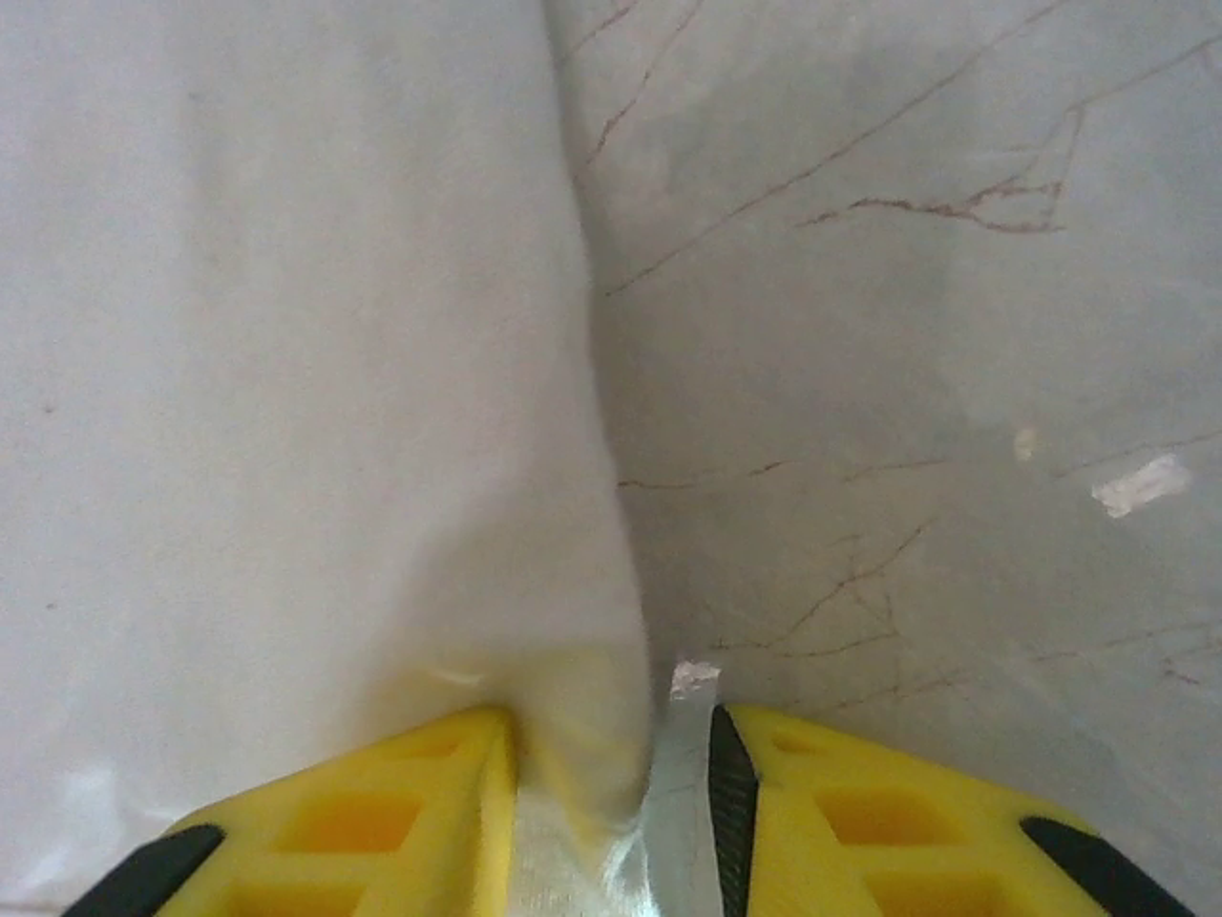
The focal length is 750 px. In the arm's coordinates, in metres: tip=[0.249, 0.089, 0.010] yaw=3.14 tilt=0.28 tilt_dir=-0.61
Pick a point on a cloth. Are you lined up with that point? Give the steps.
Cloth: pixel (312, 514)
Going straight down, the gripper lands at: (617, 735)
Error right in the picture: about -0.040 m
Error up in the picture: about 0.027 m
Picture right, in the arm's axes = (cos(yaw), sin(yaw)) = (cos(3.14), sin(3.14)) = (-1.000, 0.002)
Picture up, in the arm's axes = (-sin(yaw), cos(yaw)) = (-0.002, -1.000)
Move = error right * picture right + error up * picture up = -0.040 * (-1.000, 0.002) + 0.027 * (-0.002, -1.000) = (0.040, -0.027) m
Target = tip + move = (0.249, 0.089) + (0.040, -0.027) = (0.289, 0.062) m
Distance to move = sqrt(0.040^2 + (-0.027)^2) = 0.048 m
Lined up (within 0.02 m)? 0.048 >= 0.02, so no
